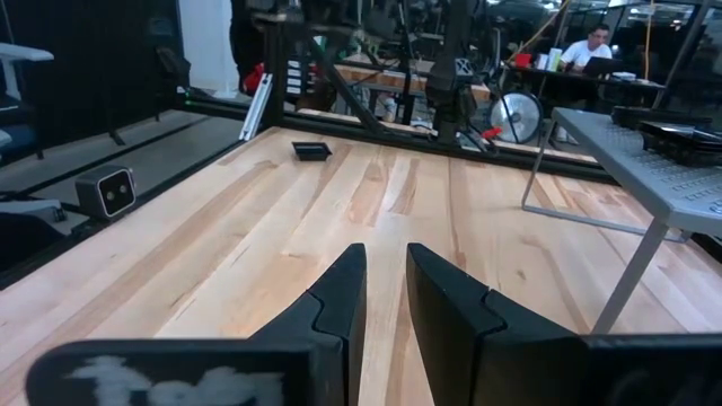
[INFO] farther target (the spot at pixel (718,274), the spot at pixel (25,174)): spot at pixel (25,174)
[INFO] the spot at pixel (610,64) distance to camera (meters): 3.161
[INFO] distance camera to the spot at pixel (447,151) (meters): 0.735
